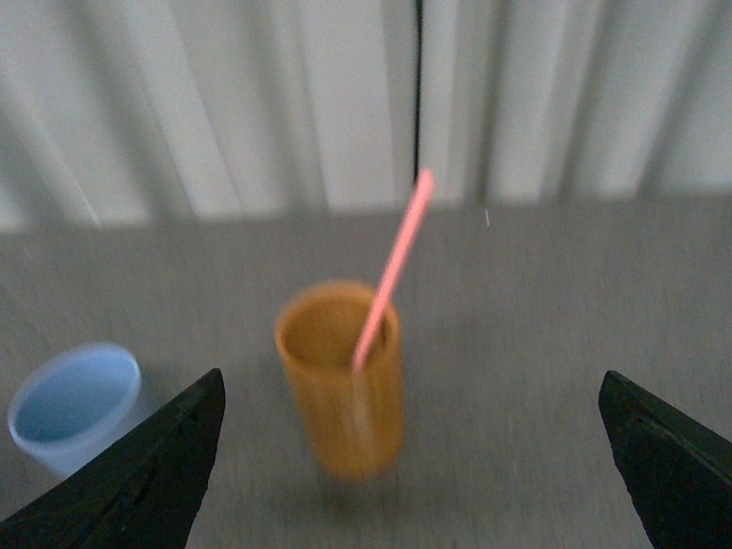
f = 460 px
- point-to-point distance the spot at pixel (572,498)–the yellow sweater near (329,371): not in the image
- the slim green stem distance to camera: not in frame
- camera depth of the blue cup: 33.2 cm
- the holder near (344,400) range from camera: 27.2 cm
